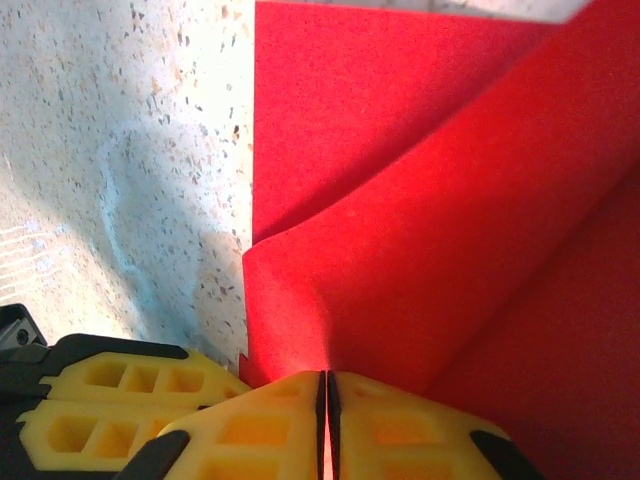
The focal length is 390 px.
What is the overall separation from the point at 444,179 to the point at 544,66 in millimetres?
19

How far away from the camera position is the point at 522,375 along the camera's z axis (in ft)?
0.20

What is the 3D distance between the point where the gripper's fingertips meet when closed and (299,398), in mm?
21

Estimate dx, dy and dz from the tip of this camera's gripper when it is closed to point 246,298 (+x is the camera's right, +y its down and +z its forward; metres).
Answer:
(-0.022, -0.019, 0.017)

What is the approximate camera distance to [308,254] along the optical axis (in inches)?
3.35

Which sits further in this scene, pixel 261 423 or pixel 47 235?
pixel 47 235

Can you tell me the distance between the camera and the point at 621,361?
5.2 centimetres

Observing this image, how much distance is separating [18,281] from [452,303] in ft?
1.44

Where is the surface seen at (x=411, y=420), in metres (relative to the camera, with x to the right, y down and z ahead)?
(0.016, 0.031, 0.068)

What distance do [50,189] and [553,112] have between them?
238 millimetres

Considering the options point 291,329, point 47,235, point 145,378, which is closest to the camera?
point 291,329

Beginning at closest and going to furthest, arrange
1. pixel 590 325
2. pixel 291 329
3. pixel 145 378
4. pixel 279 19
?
pixel 590 325, pixel 279 19, pixel 291 329, pixel 145 378

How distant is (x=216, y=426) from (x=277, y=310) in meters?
0.04

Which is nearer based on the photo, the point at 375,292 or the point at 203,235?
the point at 375,292

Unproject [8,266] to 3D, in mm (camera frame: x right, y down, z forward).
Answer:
(-307, 22, 380)

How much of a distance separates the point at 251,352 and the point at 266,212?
1.86 inches

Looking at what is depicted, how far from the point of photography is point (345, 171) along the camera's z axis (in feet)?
0.24

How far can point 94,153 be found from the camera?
0.15 meters

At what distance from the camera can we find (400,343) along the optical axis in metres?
0.08

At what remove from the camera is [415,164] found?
0.06 m

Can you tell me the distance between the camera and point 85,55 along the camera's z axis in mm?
132

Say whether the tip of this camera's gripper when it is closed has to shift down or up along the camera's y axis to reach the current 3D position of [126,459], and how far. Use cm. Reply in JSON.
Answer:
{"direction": "down", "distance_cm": 1.8}

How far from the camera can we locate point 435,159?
6.0cm

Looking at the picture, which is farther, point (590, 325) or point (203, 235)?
point (203, 235)

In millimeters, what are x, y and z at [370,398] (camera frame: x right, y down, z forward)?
(9, 29, 73)

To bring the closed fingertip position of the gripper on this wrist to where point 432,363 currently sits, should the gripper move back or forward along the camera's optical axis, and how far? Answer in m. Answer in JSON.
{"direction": "back", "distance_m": 0.019}

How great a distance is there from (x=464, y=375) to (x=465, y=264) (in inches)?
0.83
